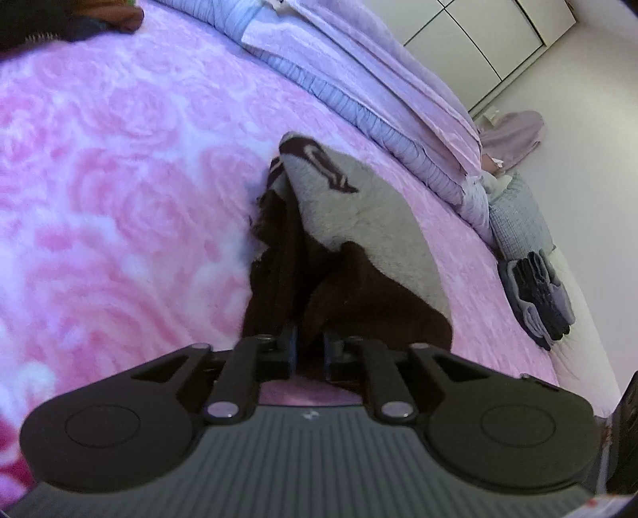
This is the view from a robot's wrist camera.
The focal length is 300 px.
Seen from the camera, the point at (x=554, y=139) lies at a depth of 1403 millimetres.
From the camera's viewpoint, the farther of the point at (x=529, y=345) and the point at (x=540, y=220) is the point at (x=540, y=220).
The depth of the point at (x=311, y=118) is 520 millimetres.
